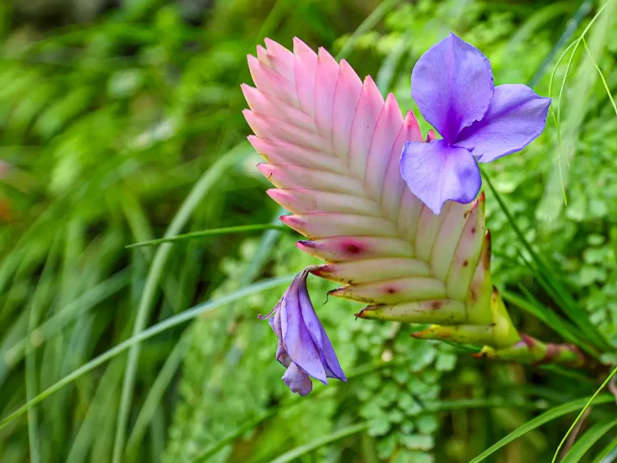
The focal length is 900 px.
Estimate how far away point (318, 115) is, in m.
0.278
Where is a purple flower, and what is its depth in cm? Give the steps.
Location: (464, 123)
Endpoints: (435, 212), (487, 59)
Size in the image = √((487 - 435)² + (212 - 59)²) = 162 px
Real size ≈ 4.8 cm
Depth = focal length × real size / size in the image = 900 × 4.8 / 162 = 26.7 cm
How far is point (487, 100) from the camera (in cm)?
26.7
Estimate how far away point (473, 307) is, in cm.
30.2
